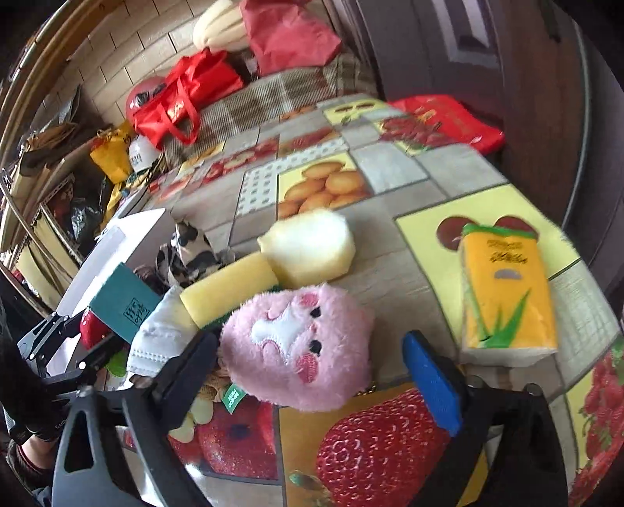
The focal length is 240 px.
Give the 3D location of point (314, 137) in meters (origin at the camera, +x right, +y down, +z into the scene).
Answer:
(0.010, -0.206, 0.355)

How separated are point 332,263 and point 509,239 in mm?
110

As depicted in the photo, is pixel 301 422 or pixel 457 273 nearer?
pixel 301 422

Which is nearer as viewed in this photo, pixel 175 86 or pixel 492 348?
pixel 492 348

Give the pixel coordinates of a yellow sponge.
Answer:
(230, 292)

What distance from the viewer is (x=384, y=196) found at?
0.201 meters

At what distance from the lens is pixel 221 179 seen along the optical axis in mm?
372

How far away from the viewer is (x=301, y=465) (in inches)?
3.60

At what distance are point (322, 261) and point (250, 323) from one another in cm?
6.5

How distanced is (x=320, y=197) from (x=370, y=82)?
58.4cm

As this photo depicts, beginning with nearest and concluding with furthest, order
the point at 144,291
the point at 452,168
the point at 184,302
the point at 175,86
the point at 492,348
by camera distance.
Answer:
the point at 492,348 → the point at 184,302 → the point at 144,291 → the point at 452,168 → the point at 175,86

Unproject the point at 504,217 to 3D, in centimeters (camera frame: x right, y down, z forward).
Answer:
(15.2, -3.6, 13.8)

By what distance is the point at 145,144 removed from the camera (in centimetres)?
71.7

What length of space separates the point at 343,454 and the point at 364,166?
25.7 centimetres

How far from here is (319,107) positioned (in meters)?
0.487

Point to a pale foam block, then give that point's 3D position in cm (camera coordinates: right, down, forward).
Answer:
(312, 245), at (0.2, -1.2, 15.8)

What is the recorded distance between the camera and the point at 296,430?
105 millimetres

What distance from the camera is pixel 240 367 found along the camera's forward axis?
0.322 ft

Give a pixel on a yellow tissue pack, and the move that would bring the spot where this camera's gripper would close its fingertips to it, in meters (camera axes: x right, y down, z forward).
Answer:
(507,288), offset (0.091, -0.025, -0.047)

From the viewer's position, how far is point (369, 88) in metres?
0.554
